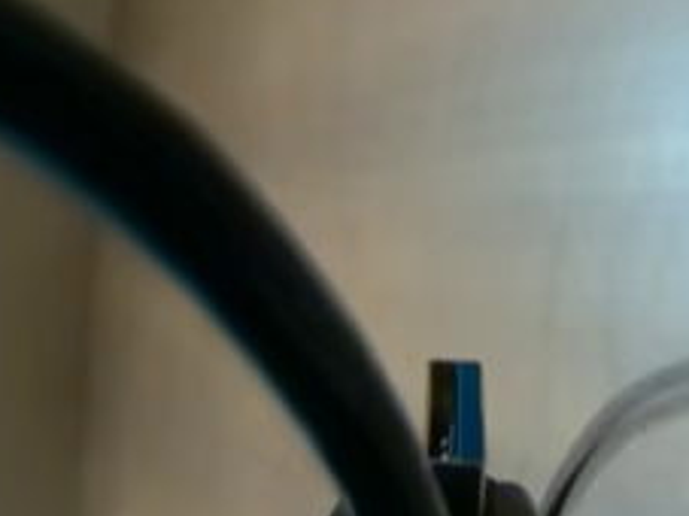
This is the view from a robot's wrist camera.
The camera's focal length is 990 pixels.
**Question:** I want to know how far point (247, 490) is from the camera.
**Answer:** Its depth is about 67.6 cm.

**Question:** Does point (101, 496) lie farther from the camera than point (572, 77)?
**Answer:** yes

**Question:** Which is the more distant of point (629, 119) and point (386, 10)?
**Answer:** Probably point (386, 10).

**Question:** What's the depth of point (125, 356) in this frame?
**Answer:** Its depth is about 88.0 cm.

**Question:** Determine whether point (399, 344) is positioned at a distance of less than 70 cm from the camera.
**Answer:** yes

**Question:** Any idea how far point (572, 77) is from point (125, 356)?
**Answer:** Roughly 56.0 cm in a straight line.

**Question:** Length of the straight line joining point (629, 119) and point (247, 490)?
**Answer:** I'd say 39.2 cm.

